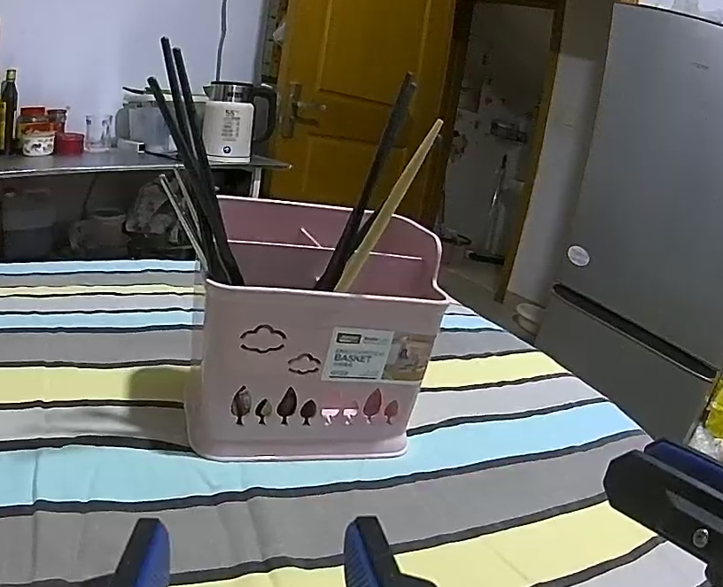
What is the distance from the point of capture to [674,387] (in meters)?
1.117

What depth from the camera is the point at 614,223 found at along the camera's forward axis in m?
1.209

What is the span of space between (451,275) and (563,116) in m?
1.306

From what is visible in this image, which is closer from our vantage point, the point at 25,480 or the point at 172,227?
the point at 25,480

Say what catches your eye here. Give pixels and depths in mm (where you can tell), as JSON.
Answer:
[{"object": "grey fridge", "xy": [679, 209], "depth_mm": 1090}, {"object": "steel counter", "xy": [62, 161]}, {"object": "pale wooden chopstick", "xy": [395, 200], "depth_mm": 287}, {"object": "pink utensil basket", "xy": [311, 364], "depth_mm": 306}]

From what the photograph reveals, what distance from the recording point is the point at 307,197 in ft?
6.127

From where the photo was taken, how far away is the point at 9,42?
1.265 metres

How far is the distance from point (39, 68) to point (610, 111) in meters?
1.573

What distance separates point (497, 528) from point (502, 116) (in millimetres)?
4232

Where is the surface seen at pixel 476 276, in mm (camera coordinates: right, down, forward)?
(791, -131, 3717)

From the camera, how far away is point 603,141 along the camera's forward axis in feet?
3.943

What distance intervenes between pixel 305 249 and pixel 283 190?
4.922 feet

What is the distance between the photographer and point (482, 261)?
4013 millimetres

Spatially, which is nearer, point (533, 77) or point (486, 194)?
point (533, 77)

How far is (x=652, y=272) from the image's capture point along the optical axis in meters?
1.151

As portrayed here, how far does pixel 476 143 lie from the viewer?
4014mm

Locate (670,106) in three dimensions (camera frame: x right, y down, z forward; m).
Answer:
(0.725, -0.455, 1.066)

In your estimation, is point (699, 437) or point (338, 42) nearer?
point (699, 437)
